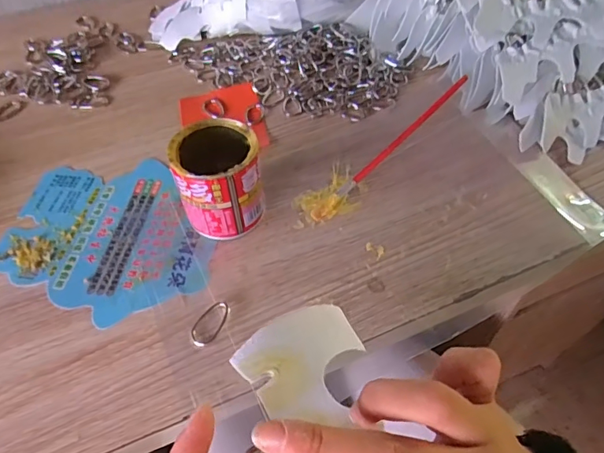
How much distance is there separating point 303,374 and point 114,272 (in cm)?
19.3

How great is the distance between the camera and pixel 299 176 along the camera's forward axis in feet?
1.33

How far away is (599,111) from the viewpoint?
1.370 feet

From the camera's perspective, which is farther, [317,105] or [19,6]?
[19,6]

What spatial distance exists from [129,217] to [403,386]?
0.929 ft

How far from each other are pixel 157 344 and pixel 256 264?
0.09 m

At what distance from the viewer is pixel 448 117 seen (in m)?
0.42

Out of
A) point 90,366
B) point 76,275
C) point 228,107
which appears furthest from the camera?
point 228,107

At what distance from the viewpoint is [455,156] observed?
40.7cm

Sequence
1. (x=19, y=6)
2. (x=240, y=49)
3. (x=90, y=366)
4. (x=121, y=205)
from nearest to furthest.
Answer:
(x=90, y=366), (x=121, y=205), (x=240, y=49), (x=19, y=6)

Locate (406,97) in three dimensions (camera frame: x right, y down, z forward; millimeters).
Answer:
(104, -129, 459)

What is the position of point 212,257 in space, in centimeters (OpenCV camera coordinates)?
(-6.9, 2.4, 35.3)

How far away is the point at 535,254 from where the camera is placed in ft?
1.16

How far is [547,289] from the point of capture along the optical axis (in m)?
0.54

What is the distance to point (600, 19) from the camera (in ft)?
1.36

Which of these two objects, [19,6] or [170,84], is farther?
[19,6]

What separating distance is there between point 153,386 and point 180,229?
12.8 cm

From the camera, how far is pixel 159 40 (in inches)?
21.18

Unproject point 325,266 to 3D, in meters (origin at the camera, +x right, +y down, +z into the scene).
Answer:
(0.018, 0.030, 0.348)

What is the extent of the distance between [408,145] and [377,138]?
31 mm

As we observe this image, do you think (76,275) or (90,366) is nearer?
(90,366)

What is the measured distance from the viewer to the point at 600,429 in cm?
88.7

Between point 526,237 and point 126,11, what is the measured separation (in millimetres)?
541
